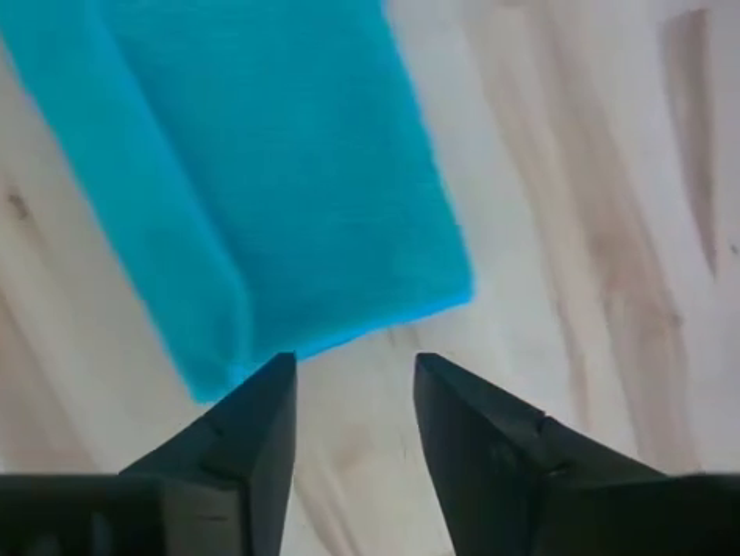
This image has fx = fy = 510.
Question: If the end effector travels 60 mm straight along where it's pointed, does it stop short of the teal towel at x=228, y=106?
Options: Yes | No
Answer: Yes

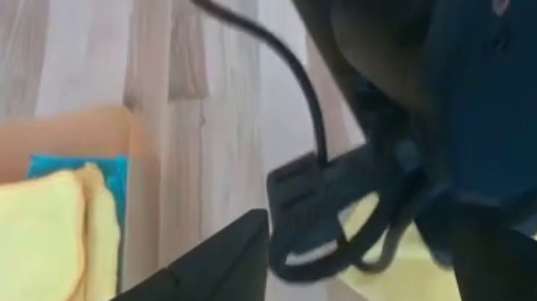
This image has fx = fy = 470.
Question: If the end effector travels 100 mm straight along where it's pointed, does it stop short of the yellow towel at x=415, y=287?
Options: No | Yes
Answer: Yes

